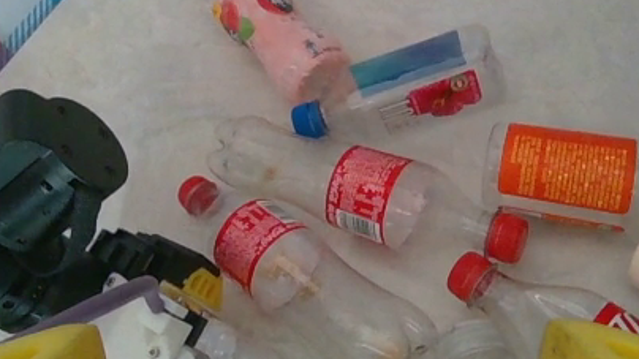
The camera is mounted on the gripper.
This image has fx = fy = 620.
Cutting the print down the middle and keeping only the left piece, would you still have most of the red cap seen at (x=510, y=230)? -> No
Going to the bottle seen at (x=559, y=174) and then back again, does the gripper move leftward first, in the camera's view? -> No
If the camera wanted to lean toward the bottle seen at (x=559, y=174), which way would it lean, right or left? -> Right
